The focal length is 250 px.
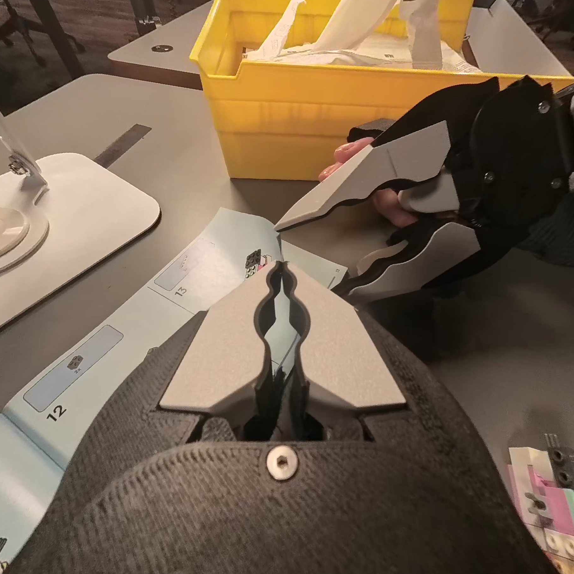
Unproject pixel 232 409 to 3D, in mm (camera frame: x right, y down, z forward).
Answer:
(-14, 31, 65)

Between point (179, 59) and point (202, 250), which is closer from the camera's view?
point (202, 250)

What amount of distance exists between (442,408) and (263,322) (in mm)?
62

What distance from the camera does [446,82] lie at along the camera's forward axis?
0.19m

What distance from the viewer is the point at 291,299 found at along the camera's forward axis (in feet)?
0.39

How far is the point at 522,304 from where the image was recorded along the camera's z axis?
0.650ft

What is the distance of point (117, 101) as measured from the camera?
1.152 ft

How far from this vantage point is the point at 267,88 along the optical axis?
0.19 m

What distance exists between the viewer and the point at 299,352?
0.08 metres

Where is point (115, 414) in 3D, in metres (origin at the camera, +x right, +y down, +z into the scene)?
(-0.042, 0.031, 0.062)

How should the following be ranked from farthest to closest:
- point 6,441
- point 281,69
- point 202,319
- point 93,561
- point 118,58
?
point 118,58, point 281,69, point 6,441, point 202,319, point 93,561

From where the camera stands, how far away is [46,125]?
1.014 feet

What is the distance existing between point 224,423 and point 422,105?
0.16 metres

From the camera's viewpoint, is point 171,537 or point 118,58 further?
point 118,58

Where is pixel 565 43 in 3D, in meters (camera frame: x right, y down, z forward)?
(2.998, -2.611, 2.788)

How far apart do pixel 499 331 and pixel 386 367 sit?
165mm

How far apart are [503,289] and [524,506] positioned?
14.5cm

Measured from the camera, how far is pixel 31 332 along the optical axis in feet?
0.55

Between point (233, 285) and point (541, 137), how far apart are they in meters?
0.20

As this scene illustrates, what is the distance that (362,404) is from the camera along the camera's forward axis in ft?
0.21

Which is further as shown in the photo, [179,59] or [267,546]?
[179,59]

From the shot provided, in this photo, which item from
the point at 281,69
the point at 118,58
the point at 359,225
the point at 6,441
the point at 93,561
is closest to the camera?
the point at 93,561

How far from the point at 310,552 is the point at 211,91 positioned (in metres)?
0.25
